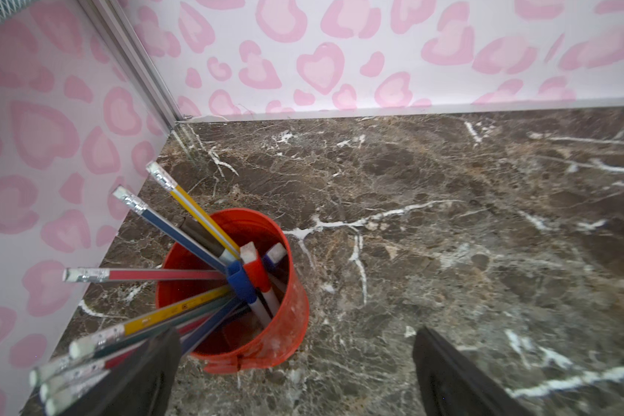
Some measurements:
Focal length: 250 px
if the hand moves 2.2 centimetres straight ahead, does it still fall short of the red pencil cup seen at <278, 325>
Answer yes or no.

Yes.

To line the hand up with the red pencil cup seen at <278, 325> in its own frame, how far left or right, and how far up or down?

1.0 centimetres left / 4.4 centimetres down.

